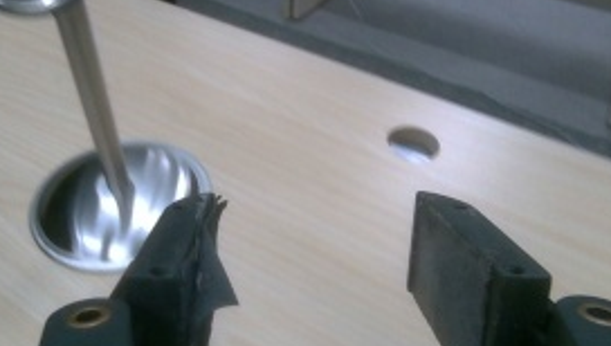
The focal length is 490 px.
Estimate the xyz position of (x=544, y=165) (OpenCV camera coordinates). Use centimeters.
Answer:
(22.4, -0.7, 47.6)

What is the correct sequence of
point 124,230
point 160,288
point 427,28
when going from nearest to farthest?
point 160,288 → point 124,230 → point 427,28

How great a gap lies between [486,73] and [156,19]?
5.202 feet

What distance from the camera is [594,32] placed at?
7.241ft

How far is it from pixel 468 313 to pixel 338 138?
40.6 cm

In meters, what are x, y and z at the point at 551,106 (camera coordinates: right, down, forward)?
(0.867, -0.233, 1.804)

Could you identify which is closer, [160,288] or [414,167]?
[160,288]

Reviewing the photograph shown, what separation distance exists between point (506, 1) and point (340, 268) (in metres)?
2.342

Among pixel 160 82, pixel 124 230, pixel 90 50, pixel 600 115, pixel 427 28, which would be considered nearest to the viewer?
pixel 90 50

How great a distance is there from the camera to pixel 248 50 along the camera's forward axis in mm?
578

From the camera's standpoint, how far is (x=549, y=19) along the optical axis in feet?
7.440

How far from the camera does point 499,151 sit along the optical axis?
48.5cm

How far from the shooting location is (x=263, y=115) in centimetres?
49.6

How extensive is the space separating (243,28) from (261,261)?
5.783 ft

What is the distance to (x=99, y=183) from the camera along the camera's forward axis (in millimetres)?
407

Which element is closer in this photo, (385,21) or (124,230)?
(124,230)

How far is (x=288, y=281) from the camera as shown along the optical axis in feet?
1.186

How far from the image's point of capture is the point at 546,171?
0.469 m

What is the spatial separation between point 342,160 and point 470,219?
1.218 ft

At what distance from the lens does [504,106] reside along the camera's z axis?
1.784 metres

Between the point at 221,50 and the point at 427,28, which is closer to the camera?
the point at 221,50

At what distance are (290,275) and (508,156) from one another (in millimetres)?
253

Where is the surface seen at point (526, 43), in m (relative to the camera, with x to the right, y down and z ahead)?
(0.904, -0.529, 2.099)
